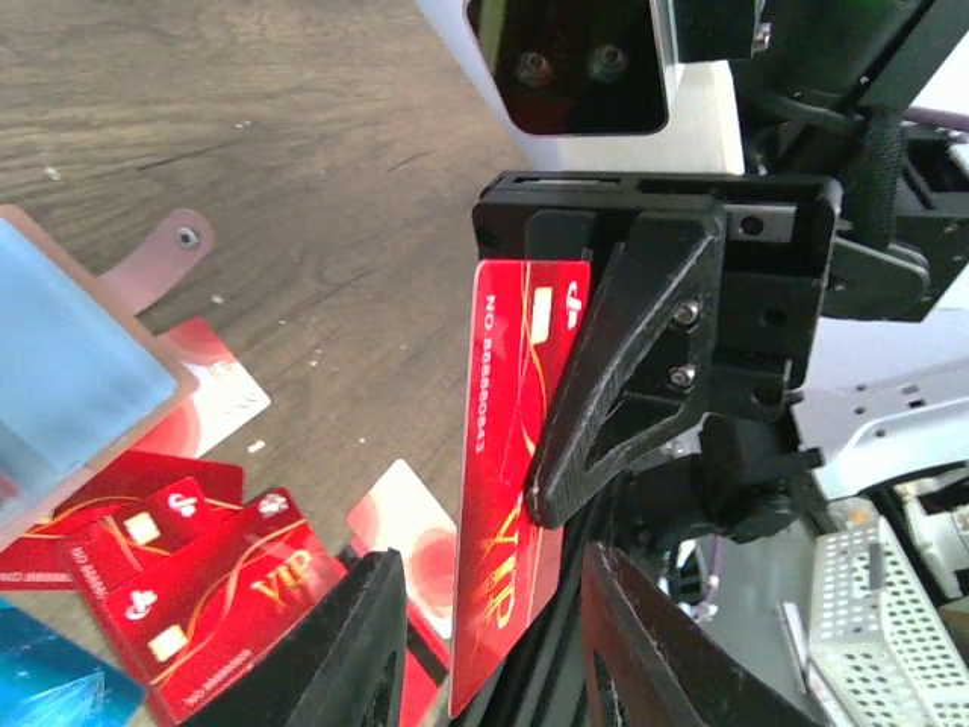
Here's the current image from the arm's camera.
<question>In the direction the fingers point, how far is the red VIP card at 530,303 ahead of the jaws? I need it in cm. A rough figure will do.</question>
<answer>4</answer>
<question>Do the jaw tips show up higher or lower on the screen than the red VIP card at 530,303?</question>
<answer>lower</answer>
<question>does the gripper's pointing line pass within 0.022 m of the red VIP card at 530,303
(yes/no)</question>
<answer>no</answer>
